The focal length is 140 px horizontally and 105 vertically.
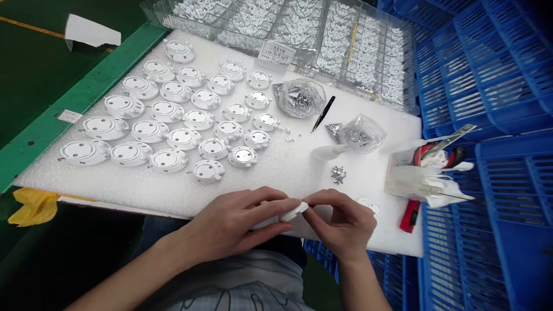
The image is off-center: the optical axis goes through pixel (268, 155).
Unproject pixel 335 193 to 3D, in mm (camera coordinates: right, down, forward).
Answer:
(75, 56, 154)

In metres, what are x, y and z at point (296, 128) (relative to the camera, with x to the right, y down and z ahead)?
(0.051, -0.066, 0.248)

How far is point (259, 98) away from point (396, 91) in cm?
40.8

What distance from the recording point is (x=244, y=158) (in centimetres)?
19.8

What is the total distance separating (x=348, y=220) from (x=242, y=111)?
0.238 meters

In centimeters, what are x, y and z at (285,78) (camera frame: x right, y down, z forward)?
(3.5, -21.3, 28.4)

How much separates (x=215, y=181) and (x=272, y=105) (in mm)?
200

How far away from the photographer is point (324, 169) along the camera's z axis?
0.240 meters

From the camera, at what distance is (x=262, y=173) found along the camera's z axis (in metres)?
0.216

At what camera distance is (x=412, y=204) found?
0.252 m

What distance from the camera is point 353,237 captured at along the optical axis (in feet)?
0.487

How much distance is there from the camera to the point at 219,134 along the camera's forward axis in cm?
20.5

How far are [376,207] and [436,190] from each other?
0.276 feet

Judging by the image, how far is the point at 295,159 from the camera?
234 mm

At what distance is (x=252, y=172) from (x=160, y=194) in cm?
12.5

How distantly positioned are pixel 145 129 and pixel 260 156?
0.524 feet

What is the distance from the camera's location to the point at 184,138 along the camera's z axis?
18.7cm

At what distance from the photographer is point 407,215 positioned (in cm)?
24.4
